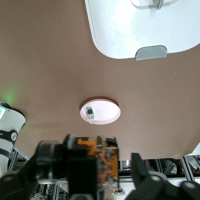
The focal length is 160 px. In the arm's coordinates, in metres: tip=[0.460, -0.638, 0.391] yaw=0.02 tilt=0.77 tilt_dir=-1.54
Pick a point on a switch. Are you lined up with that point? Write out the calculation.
Switch: at (107, 160)
Where the gripper would land if lowered vertically: (91, 12)
Offset right in the image ~ 0.019 m
Offset up in the image ~ 0.032 m (as if seen from straight overhead; perspective puts the point's pixel below the landing spot)
Image right, in the arm's axes = (cos(yaw), sin(yaw)) = (cos(0.02), sin(0.02)) = (1.000, 0.020)
Image up, in the arm's axes = (-sin(yaw), cos(yaw)) = (-0.020, 1.000)
Move = offset right * image right + offset up * image up = 0.019 * (1.000, 0.020) + 0.032 * (-0.020, 1.000) = (0.018, 0.032) m
New position = tip + move = (0.460, -0.638) + (0.018, 0.032) = (0.478, -0.606) m
Distance to move = sqrt(0.018**2 + 0.032**2) = 0.037 m
Lined up (within 0.02 m)? 0.037 >= 0.02, so no
